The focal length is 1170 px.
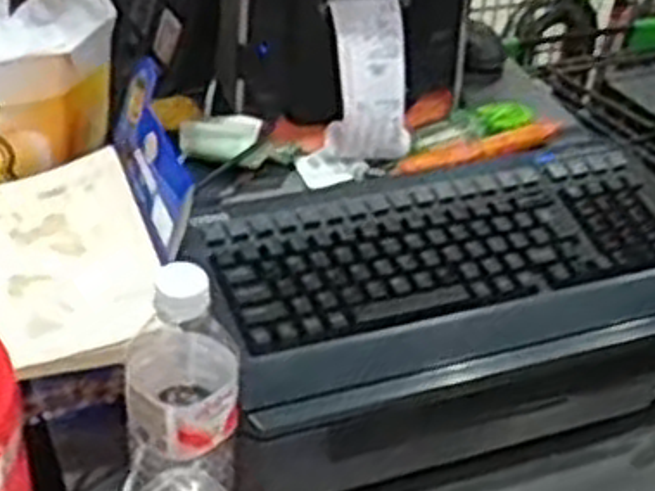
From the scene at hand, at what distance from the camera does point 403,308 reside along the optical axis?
832 mm

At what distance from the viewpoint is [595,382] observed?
915mm

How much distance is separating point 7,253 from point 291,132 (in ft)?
0.849

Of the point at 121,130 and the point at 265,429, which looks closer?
the point at 265,429

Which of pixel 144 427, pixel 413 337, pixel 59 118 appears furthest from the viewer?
pixel 59 118

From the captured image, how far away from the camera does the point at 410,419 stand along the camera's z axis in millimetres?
828

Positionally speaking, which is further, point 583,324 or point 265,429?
point 583,324

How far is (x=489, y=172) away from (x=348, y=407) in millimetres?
250

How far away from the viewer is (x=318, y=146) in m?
0.974

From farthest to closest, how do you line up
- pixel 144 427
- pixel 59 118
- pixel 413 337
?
pixel 59 118 > pixel 413 337 > pixel 144 427

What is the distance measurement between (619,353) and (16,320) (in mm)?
456

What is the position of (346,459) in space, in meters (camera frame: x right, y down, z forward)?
(0.013, 0.151, 0.817)

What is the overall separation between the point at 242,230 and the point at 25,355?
0.181 meters

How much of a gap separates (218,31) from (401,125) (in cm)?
17.5

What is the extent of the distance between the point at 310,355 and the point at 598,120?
2.237 feet

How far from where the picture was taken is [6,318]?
81.7 cm

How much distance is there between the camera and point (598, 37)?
72.35 inches

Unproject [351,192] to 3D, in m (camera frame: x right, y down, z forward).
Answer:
(0.019, -0.041, 0.912)

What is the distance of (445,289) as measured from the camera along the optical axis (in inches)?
33.39

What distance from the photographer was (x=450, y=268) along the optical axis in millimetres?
862

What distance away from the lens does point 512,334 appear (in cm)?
85.7

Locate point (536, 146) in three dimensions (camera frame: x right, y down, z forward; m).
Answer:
(0.177, -0.083, 0.996)

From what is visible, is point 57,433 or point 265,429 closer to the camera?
point 265,429
